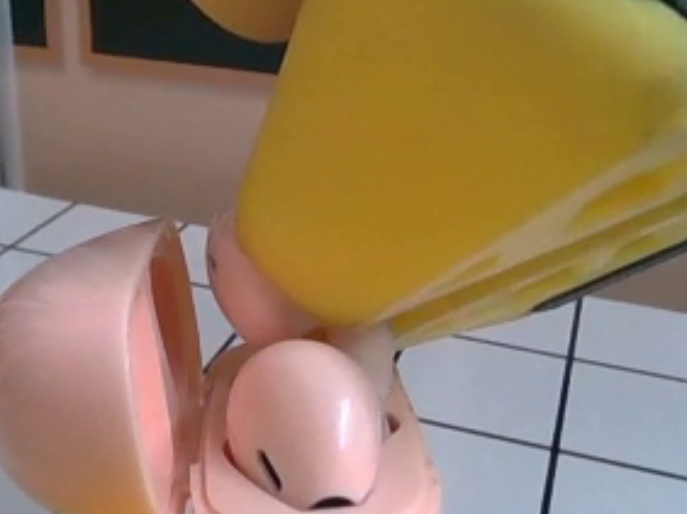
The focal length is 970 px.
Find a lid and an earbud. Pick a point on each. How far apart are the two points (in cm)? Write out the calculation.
Lid: pixel (88, 344), depth: about 7.2 cm
Earbud: pixel (305, 417), depth: about 7.4 cm
Difference in the image plane: about 1.7 cm
Depth difference = 7.4 - 7.2 = 0.2 cm
Total distance = sqrt(difference in the image plane^2 + depth difference^2) = sqrt(1.7^2 + 0.2^2) = 1.7 cm
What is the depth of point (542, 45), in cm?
6.7
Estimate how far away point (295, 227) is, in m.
0.081
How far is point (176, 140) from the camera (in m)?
0.814
